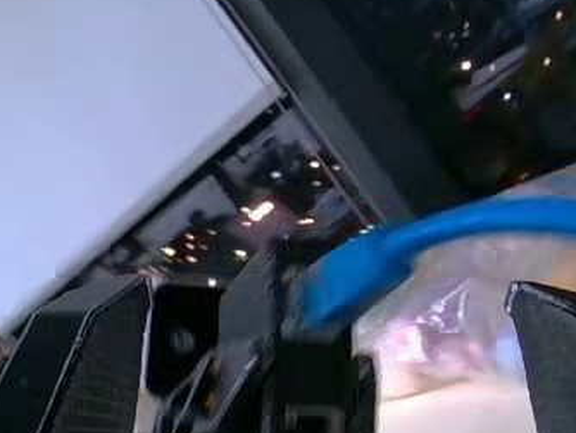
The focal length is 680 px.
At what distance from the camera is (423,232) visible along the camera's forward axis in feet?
0.390

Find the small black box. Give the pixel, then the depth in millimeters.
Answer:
[276,432], 125 millimeters

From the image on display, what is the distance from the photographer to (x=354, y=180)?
1.115 metres

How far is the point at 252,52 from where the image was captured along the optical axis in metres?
1.085

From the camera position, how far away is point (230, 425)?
133mm

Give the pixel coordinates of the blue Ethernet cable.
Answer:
(550, 225)

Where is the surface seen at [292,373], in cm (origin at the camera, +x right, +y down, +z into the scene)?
(0.1, 3.0, 12.8)

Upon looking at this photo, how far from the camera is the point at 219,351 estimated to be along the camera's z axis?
0.514 ft

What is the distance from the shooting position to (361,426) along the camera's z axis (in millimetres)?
132

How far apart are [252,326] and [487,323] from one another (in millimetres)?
394

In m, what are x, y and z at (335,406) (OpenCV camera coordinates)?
(0.009, 0.036, 0.128)

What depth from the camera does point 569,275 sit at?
0.493 m

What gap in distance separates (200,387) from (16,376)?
8.8 centimetres

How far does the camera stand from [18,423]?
63 millimetres
